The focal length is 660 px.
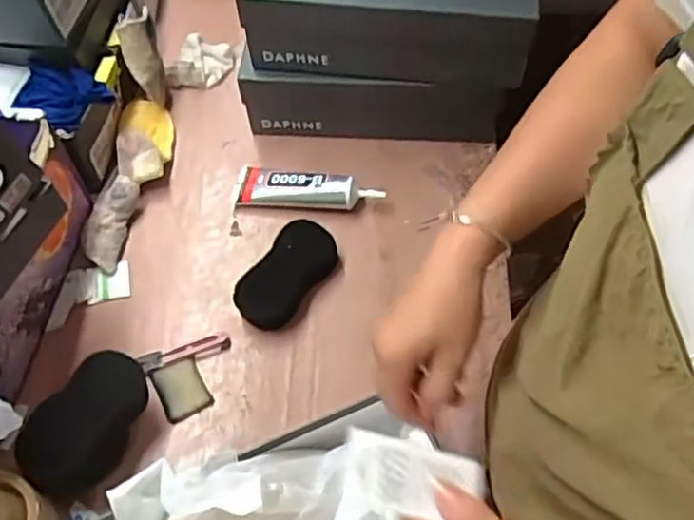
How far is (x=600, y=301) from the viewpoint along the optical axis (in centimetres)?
32.1

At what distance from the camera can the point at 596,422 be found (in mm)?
331

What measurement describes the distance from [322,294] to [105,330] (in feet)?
0.768

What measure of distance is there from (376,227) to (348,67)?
17.8cm

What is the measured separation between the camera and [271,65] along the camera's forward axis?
2.416ft

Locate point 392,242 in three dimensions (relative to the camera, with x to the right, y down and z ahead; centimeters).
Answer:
(5.0, -1.9, 74.2)

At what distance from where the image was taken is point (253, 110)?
30.93 inches

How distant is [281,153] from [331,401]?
1.099 ft

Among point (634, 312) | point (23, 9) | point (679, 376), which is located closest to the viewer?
point (679, 376)

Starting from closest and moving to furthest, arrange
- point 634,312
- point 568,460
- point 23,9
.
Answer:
1. point 634,312
2. point 568,460
3. point 23,9

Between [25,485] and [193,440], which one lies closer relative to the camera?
[25,485]

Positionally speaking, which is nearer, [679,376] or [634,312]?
[679,376]

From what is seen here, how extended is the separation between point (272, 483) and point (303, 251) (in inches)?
10.83

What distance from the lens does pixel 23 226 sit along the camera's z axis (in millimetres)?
553

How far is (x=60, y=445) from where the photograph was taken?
0.576m

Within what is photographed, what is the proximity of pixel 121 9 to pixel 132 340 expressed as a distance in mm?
410

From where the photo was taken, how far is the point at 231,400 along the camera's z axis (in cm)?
65.1

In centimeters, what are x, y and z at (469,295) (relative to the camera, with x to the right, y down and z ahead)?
(8.1, 2.3, 44.5)

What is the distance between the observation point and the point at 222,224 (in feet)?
2.491

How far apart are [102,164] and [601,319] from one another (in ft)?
2.051

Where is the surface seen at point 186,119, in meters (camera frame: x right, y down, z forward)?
(-0.199, -0.174, 0.819)

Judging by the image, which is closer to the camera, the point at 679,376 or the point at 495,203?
the point at 679,376

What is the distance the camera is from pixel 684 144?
273 mm
